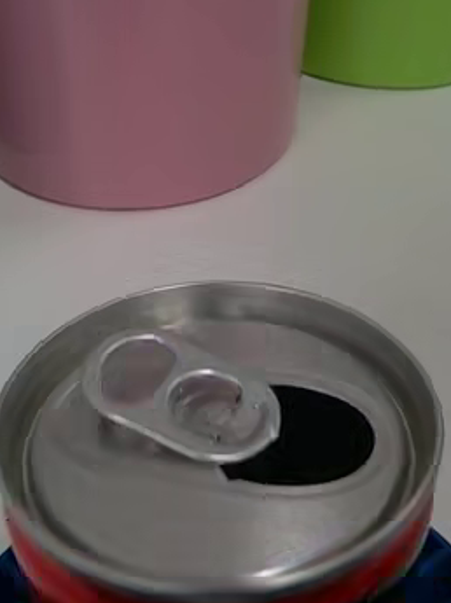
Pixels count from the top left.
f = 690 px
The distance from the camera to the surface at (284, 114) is 30 centimetres.
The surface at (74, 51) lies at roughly 24 centimetres from the camera.
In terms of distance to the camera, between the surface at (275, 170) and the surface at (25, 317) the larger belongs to the surface at (275, 170).
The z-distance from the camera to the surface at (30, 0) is 23 centimetres.
